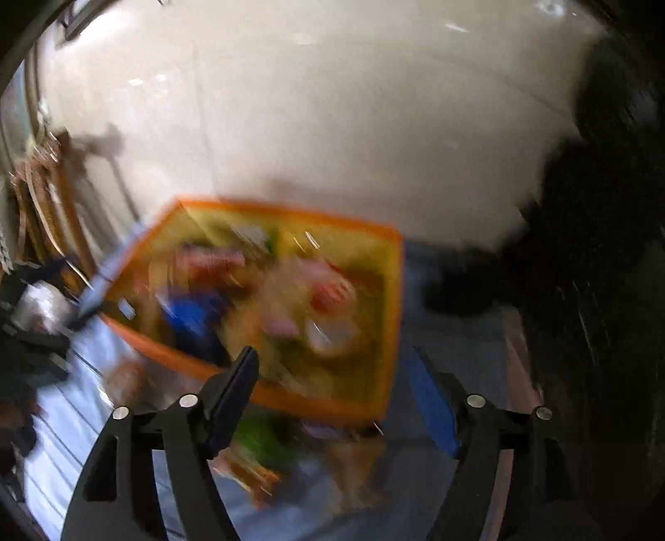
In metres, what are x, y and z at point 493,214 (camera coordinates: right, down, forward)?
(0.254, -0.111, 0.346)

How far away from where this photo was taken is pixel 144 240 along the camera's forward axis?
0.917 feet

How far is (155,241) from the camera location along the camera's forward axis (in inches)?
11.86

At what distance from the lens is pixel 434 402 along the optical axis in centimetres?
8.7

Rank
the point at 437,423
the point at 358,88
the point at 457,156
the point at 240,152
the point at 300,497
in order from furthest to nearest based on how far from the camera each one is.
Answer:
the point at 240,152, the point at 457,156, the point at 358,88, the point at 300,497, the point at 437,423

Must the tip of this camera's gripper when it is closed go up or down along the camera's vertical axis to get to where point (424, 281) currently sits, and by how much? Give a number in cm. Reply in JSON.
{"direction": "up", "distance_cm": 4.0}

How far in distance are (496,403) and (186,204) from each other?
0.530 meters

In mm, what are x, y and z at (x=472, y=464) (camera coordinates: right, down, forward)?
(37, 49, 49)

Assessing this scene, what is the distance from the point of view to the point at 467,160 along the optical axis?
29.4 cm

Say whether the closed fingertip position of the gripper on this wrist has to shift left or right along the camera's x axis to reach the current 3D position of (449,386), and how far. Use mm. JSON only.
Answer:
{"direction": "right", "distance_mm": 43}

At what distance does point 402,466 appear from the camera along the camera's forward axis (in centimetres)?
22.2

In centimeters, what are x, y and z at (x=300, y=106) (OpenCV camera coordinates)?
(-4.6, -23.6, 28.3)

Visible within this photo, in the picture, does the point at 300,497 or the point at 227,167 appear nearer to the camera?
the point at 300,497

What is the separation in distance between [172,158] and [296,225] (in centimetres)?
29.9

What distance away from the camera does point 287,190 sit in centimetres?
39.6

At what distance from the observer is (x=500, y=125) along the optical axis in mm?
240

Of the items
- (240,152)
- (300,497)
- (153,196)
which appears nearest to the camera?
(300,497)

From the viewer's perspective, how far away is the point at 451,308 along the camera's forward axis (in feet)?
1.165

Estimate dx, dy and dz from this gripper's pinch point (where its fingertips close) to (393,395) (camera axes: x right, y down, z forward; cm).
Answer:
(6.8, 9.4, 14.7)

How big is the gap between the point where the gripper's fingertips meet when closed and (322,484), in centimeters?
19.1

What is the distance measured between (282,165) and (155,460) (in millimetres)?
447

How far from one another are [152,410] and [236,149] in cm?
39.4

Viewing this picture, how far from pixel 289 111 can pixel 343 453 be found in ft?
1.378

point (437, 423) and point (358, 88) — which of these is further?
point (358, 88)

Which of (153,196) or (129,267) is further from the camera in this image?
(153,196)

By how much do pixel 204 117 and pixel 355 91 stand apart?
23.5cm

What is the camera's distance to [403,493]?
0.201 metres
